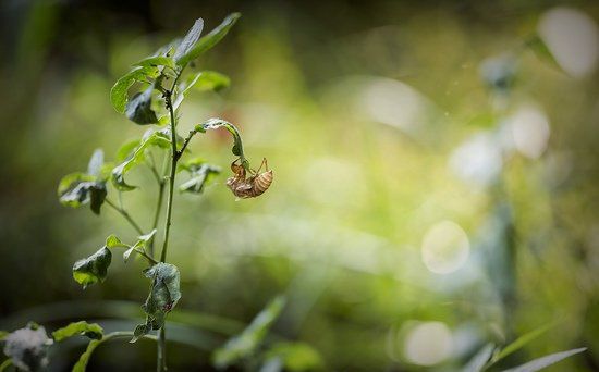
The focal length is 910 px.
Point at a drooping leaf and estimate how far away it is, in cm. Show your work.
Location: (159, 297)
Edges: (133, 342), (170, 264)
Size in the image = √((170 − 133)² + (342 − 264)²) = 86 px
Real size ≈ 4.6 cm
Depth = focal length × real size / size in the image = 910 × 4.6 / 86 = 48.7 cm
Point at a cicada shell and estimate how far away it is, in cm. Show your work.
Location: (249, 182)
Edges: (227, 185), (272, 176)
Size in the image = √((272 − 227)² + (185 − 176)²) = 46 px
Real size ≈ 2.6 cm
Depth = focal length × real size / size in the image = 910 × 2.6 / 46 = 51.4 cm
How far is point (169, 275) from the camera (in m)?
0.487
